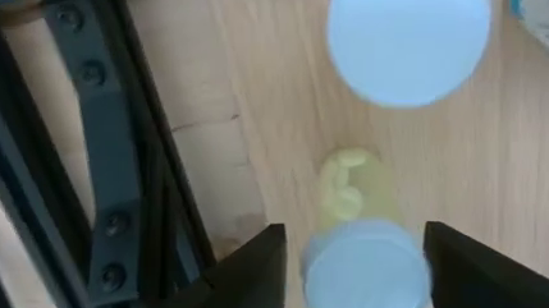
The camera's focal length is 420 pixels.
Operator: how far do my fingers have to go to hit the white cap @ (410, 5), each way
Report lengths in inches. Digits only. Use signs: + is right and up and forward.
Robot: [0.2, 2.3, -1.1]
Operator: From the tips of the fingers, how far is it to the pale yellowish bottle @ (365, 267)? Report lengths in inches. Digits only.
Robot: 1.1
